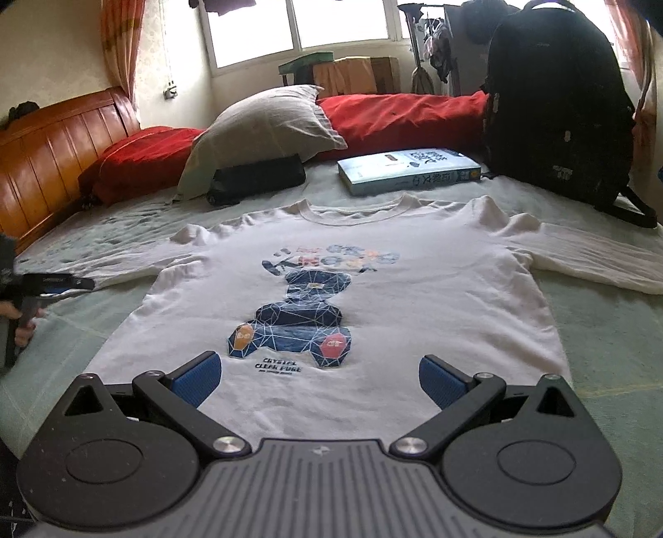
distance the book @ 410,169 and the sweatshirt @ 434,290
[a] 19.6 cm
[b] 34.7 cm
[c] 61.4 cm
[d] 108.8 cm
Answer: [b] 34.7 cm
Is the separation between the sweatshirt @ 434,290 and the camera under 20 cm?
[a] Yes
[b] No
Answer: [b] No
depth of the book @ 410,169
[a] 52.7 cm
[b] 24.5 cm
Answer: [a] 52.7 cm
What's the spatial distance between the spot at 447,295 and the spot at 204,61?
[a] 576.0 cm
[b] 290.1 cm
Answer: [b] 290.1 cm
distance camera the spot at 269,224
[a] 45.5 cm
[b] 349.0 cm
[c] 89.7 cm
[d] 176.9 cm
Answer: [a] 45.5 cm
Find how much deeper the spot at 490,99 is than the spot at 447,295 in this image.
[a] 25.1 cm
[b] 14.4 cm
[c] 43.7 cm
Answer: [a] 25.1 cm
depth of the spot at 204,61
[a] 205.4 cm
[b] 439.0 cm
Answer: [a] 205.4 cm
Say which is more distant from the camera: the spot at 505,435 or the spot at 546,271.
[a] the spot at 546,271
[b] the spot at 505,435
Answer: [a] the spot at 546,271
